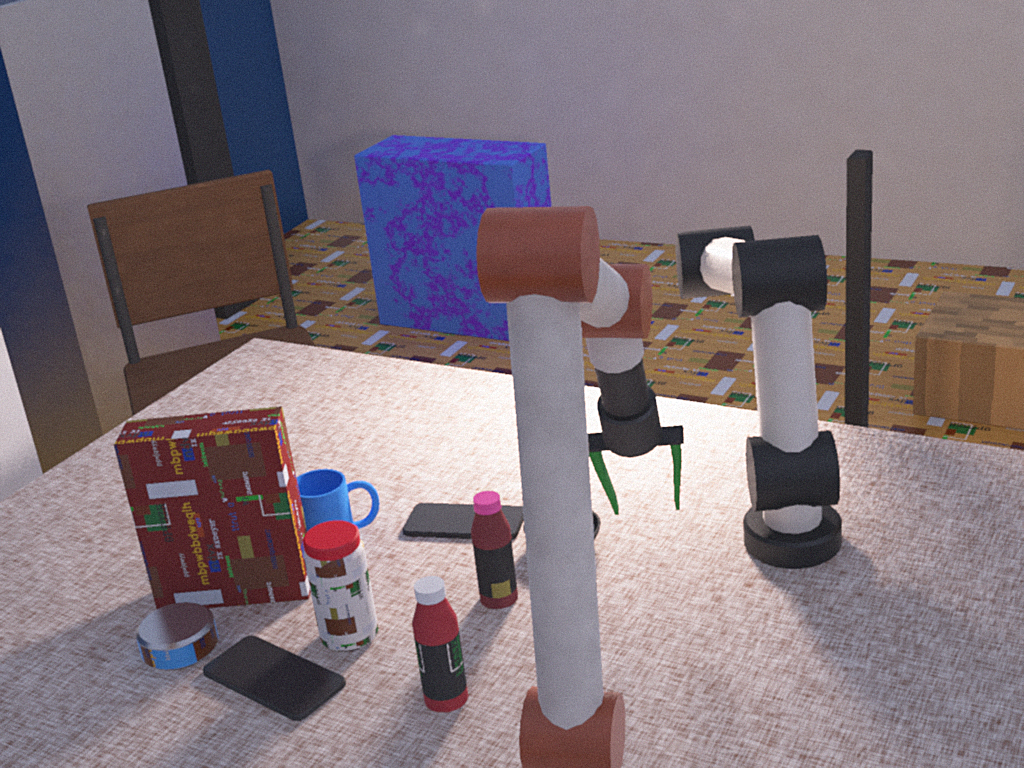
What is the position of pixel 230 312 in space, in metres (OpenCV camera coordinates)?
(-0.964, -0.245, 4.610)

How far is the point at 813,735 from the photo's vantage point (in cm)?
126.7

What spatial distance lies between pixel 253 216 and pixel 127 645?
1782mm

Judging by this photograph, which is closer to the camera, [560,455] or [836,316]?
[560,455]

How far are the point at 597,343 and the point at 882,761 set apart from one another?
1.520 ft

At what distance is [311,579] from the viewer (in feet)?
4.666

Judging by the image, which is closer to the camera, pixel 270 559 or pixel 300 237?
pixel 270 559

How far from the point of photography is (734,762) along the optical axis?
1.245 m

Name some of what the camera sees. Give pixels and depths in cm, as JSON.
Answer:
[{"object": "bottle", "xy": [493, 552], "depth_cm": 146.6}, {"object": "phone", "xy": [274, 677], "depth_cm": 141.5}]

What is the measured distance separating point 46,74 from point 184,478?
2026mm

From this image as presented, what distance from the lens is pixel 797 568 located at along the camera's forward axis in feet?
4.945

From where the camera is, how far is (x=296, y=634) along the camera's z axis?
1495 millimetres

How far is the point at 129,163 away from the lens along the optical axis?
3443 mm

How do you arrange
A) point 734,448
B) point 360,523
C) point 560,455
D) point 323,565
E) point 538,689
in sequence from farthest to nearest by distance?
1. point 734,448
2. point 360,523
3. point 323,565
4. point 538,689
5. point 560,455

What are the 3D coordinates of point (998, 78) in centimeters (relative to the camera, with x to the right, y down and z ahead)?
(147.9, -92.9, 409.2)

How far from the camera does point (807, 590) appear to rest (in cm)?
147.3

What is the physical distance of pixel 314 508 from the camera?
1.584 meters

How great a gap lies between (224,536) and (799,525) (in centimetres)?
64.6
